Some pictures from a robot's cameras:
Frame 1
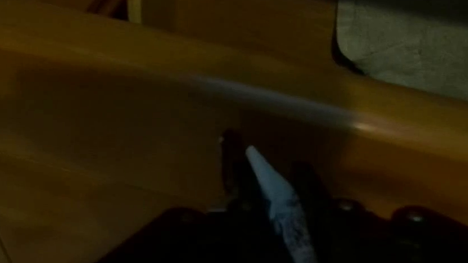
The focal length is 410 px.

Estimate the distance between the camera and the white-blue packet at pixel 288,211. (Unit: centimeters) Maybe 13.1 centimeters.
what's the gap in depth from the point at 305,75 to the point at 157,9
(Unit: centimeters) Estimated 16.0 centimeters.
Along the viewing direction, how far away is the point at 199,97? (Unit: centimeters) It's 17.6 centimeters away.
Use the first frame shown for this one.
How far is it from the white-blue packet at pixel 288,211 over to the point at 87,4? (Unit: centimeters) Around 23.5 centimeters, point to point.
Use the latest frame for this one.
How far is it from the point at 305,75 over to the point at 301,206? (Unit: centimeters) Somewhere around 6.6 centimeters.
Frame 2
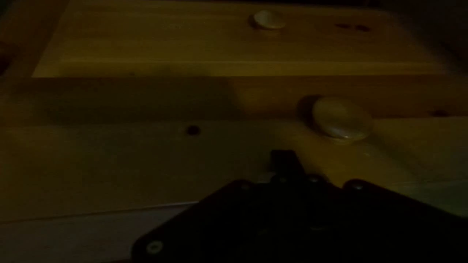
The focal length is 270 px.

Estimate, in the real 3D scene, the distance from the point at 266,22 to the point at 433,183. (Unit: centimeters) It comes to 26.6 centimeters.
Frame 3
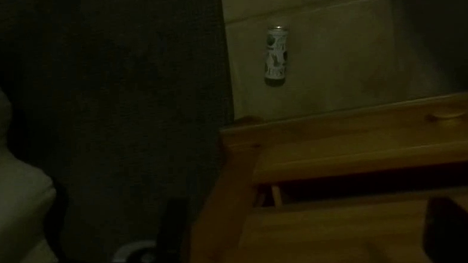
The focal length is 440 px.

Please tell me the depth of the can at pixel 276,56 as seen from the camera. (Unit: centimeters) The depth is 78.7 centimeters.
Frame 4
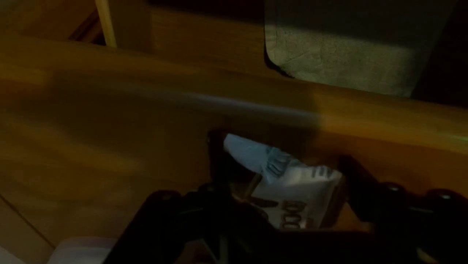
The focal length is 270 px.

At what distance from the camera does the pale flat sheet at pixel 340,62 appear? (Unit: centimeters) Estimated at 36.8 centimeters.
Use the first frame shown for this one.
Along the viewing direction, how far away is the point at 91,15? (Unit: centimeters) Looks like 18.5 centimeters.
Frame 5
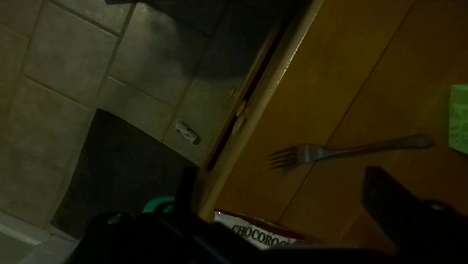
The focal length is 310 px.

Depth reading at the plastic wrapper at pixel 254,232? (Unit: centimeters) The camera is 35.1 centimeters from the plastic wrapper at pixel 254,232.
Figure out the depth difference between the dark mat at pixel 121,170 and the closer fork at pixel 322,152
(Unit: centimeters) 86.7 centimeters farther.
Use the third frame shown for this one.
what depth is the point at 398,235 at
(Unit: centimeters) 43.2 centimeters or so.
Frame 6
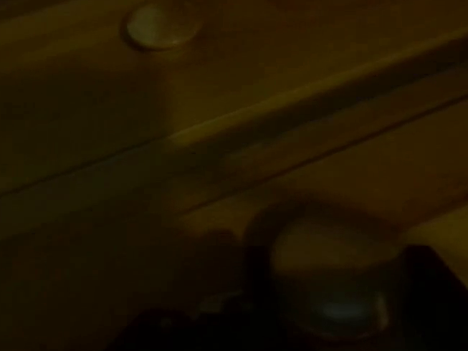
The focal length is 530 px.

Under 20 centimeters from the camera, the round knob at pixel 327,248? yep
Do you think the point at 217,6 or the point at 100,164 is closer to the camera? That's the point at 100,164.
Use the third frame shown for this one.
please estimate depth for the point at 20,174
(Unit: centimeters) About 91.5 centimeters.
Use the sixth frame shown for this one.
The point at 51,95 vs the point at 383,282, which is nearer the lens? The point at 383,282 is the nearer one.
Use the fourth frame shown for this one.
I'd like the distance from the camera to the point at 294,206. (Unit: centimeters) Maybe 15.8 centimeters.
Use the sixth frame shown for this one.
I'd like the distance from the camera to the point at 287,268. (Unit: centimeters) Roughly 15.5 centimeters.
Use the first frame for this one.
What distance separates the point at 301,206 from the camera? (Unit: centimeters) I'd say 14.0 centimeters.
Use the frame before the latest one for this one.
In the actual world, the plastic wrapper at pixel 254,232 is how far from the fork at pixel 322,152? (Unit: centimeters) I get 12.0 centimeters.
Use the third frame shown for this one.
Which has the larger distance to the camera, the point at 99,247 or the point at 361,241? The point at 99,247 sits farther back.
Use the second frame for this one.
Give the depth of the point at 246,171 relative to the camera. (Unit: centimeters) 19.8 centimeters, roughly.
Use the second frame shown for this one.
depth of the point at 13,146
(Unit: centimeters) Maybe 19.6 centimeters.
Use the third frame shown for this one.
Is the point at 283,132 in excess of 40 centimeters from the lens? yep
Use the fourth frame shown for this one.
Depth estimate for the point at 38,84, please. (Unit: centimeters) Roughly 14.0 centimeters from the viewpoint.
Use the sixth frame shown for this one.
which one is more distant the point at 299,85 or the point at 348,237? I think the point at 299,85.
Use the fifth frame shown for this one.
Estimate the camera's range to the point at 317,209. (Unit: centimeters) Close to 38.8 centimeters.
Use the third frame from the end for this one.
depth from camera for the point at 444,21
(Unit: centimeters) The camera is 32.2 centimeters from the point at 444,21.
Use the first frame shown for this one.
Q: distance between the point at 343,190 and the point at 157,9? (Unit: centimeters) I'd say 22.3 centimeters.
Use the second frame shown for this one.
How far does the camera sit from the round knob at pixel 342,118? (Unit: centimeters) The round knob at pixel 342,118 sits about 23.2 centimeters away.
